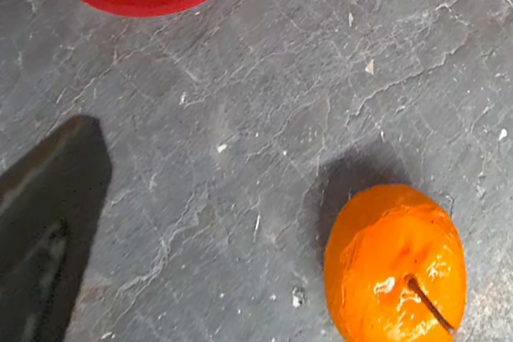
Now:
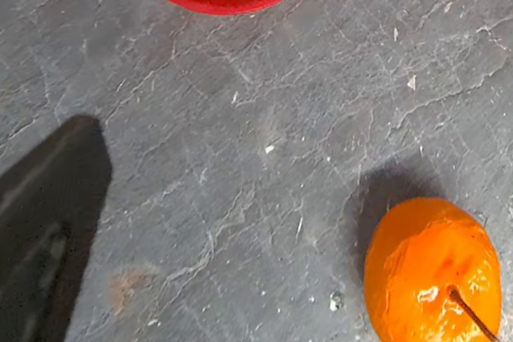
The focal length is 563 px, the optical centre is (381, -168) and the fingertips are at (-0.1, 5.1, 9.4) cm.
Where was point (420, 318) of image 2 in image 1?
[377, 310]
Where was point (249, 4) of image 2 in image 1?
[184, 2]
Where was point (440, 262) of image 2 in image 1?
[397, 251]
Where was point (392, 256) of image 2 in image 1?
[347, 249]
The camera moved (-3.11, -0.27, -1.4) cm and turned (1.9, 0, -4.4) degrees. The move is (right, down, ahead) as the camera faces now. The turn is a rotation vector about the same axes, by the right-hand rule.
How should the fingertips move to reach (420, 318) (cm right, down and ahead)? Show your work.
In image 1: (377, 310)
Lens distortion: small
Corrected for the turn = (377, 310) rotated by (-1.9, 0, 4.4) degrees = (338, 341)
Disparity in x = 338 − 420 = -82 px
Pixels from centre = 338 − 381 = -43 px
Depth = (focal length × move right − pixels from centre × move ahead) ÷ disparity = (563 × (-3.11) − (-43) × (-1.4)) ÷ (-82) = (-1750.93 − 60.2) ÷ (-82) = -1811.13 ÷ (-82) = 22.1 cm
Right of the camera ≈ 1.5 cm
Down from the camera ≈ 17.9 cm
Offset = (right, down, depth) − fingertips = (1.5, 17.9, 22.1) − (-0.1, 5.1, 9.4) = (1.6, 12.8, 12.7) cm
Would the fingertips close on that exact spot? no
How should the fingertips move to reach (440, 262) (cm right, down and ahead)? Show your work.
In image 1: (397, 251)
Lens distortion: small
Corrected for the turn = (397, 251) rotated by (-1.9, 0, 4.4) degrees = (364, 281)
Disparity in x = 364 − 440 = -76 px
Pixels from centre = 364 − 381 = -17 px
Depth = (focal length × move right − pixels from centre × move ahead) ÷ disparity = (563 × (-3.11) − (-17) × (-1.4)) ÷ (-76) = (-1750.93 − 23.8) ÷ (-76) = -1774.73 ÷ (-76) = 23.4 cm
Right of the camera ≈ 2.5 cm
Down from the camera ≈ 16.8 cm
Offset = (right, down, depth) − fingertips = (2.5, 16.8, 23.4) − (-0.1, 5.1, 9.4) = (2.6, 11.7, 14.0) cm
Would the fingertips close on that exact spot? no
